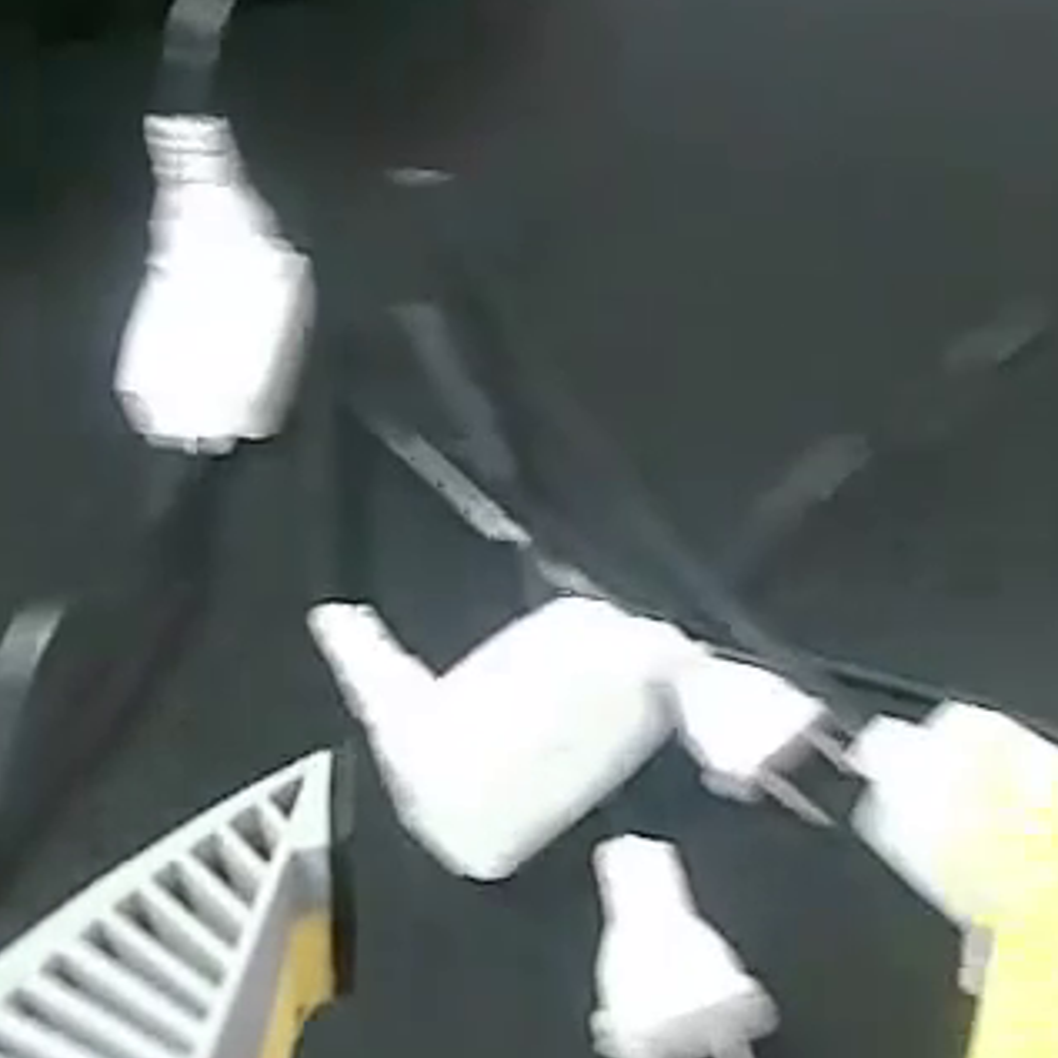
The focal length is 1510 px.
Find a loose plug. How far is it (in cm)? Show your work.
Pixel: (665, 972)
Endpoints: (592, 1026), (727, 939)
Size in the image = sqrt((727 - 592)^2 + (1026 - 939)^2) = 161 px
True size: about 2.6 cm
Distance = focal length * true size / size in the image = 1510 * 2.6 / 161 = 24.4 cm
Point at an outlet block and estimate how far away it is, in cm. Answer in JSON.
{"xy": [515, 735], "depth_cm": 25.6}
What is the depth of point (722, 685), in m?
0.279
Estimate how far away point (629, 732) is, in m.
0.275
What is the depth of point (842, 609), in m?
0.297
